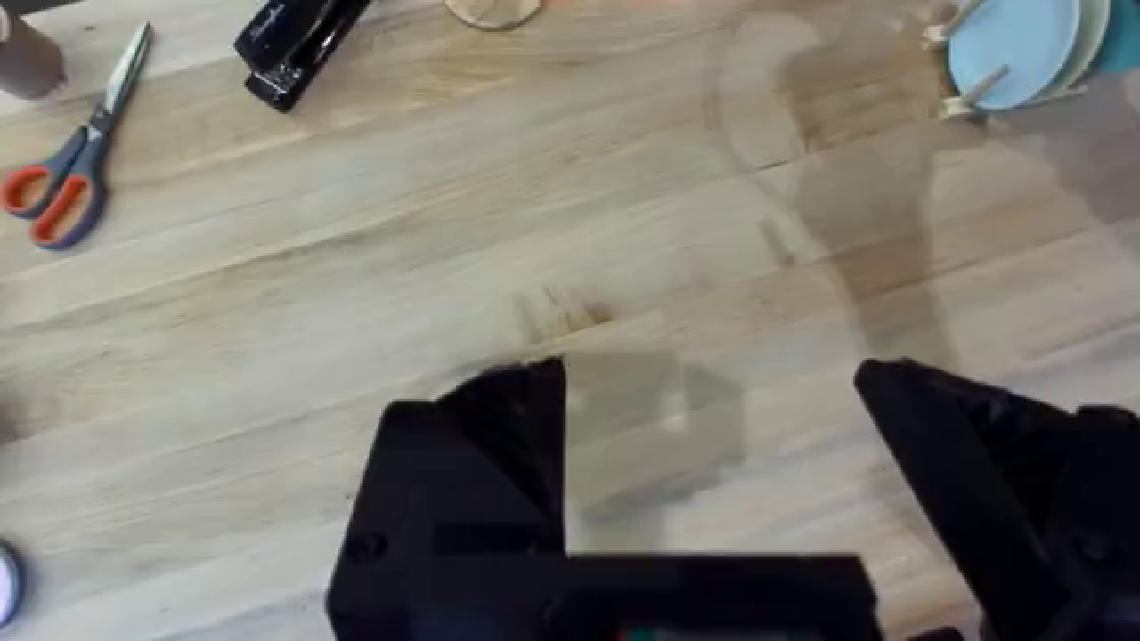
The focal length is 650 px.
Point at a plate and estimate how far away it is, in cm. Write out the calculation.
Pixel: (1019, 32)
Endpoints: (948, 55), (1069, 55)
Apparent span = 1069 − 948 = 121 px
Actual span ≈ 10.4 cm
Distance from the camera = focal length × actual span ÷ apparent span = 650 × 10.4 ÷ 121 = 55.9 cm
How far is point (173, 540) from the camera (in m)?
0.521
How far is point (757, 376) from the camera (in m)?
0.547
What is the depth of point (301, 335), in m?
0.543
